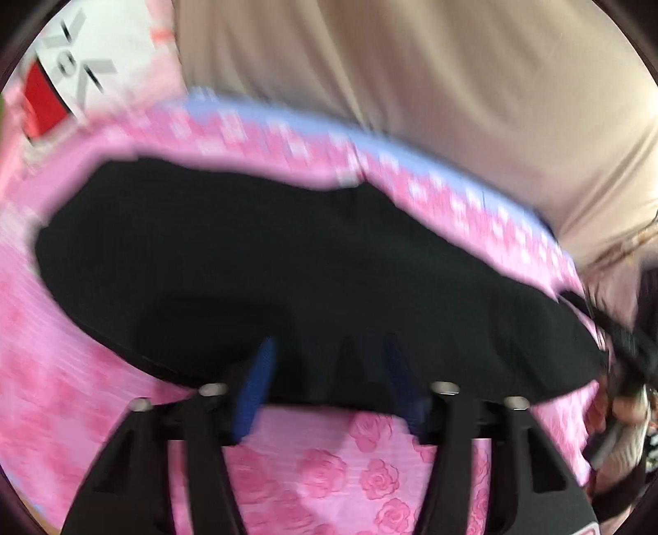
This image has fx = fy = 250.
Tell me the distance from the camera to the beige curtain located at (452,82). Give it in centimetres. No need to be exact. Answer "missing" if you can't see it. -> 28 cm
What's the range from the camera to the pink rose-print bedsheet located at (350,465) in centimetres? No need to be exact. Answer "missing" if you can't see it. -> 14 cm
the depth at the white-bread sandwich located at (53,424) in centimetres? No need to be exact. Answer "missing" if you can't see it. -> missing
